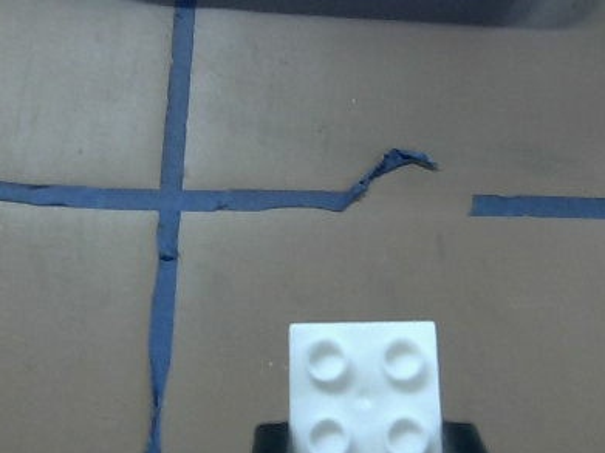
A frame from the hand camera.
Is the spot at pixel (2,309) nearer than 200 millimetres to the camera or not? Answer yes or no.
no
For this image, determine the depth of the spot at pixel (164,184). [millimetres]
Looking through the camera, the spot at pixel (164,184) is about 324 millimetres away.
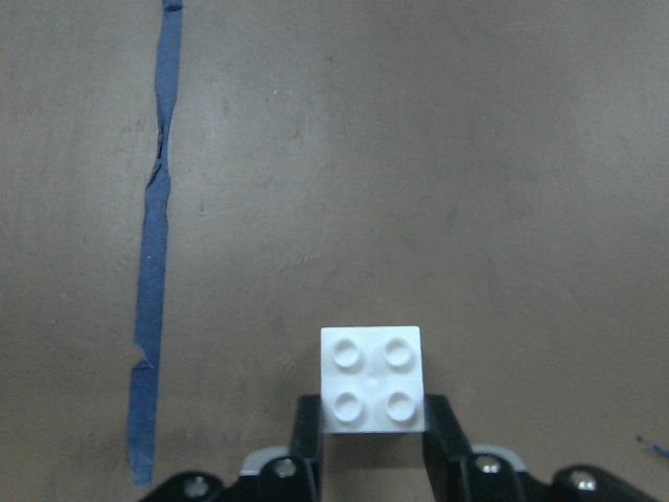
Is the spot at pixel (497,108) nearer than 100 millimetres to the camera or not? Answer yes or no.
no
For this image, determine the depth of the spot at pixel (509,76). [millimetres]
Looking through the camera, the spot at pixel (509,76) is about 205 millimetres away.
